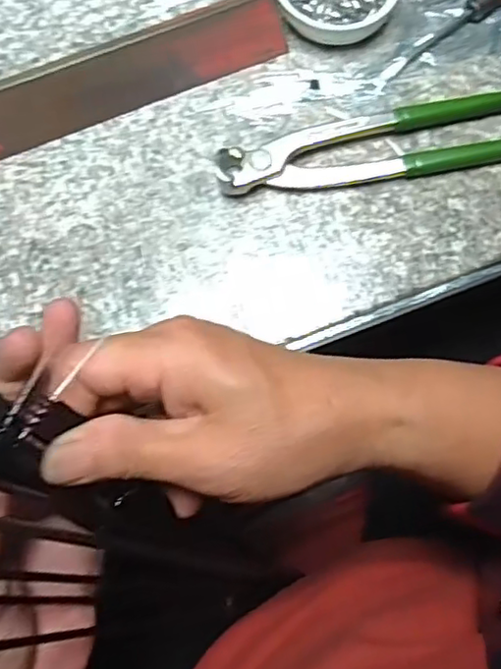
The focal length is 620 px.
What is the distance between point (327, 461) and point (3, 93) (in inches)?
10.31

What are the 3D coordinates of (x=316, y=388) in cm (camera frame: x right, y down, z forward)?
(2.4, 1.9, 22.3)

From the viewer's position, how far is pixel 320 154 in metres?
0.341

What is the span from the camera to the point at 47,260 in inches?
13.43

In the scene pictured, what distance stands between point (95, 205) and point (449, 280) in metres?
0.199

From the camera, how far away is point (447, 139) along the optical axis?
1.112ft

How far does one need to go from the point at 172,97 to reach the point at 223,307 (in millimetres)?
132

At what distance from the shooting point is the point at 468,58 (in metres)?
0.346

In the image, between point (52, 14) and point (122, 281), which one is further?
point (52, 14)

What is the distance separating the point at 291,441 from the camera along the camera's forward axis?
21.7 centimetres

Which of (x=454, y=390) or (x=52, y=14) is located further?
(x=52, y=14)

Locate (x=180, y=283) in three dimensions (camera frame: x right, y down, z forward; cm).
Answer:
(-3.7, -2.8, 33.4)

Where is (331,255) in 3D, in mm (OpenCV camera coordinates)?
(44, -43, 330)

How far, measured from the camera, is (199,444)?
218 millimetres

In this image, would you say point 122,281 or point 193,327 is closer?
point 193,327

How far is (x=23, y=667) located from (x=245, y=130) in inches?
10.49

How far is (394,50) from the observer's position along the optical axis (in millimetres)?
348

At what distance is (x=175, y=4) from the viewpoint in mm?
366

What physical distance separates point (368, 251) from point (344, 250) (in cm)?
1.3

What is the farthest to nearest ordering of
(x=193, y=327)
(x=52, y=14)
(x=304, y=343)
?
(x=52, y=14) > (x=304, y=343) > (x=193, y=327)

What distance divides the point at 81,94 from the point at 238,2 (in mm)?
103

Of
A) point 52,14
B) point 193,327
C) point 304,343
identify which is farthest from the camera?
point 52,14

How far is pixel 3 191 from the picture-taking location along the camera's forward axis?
0.351 m
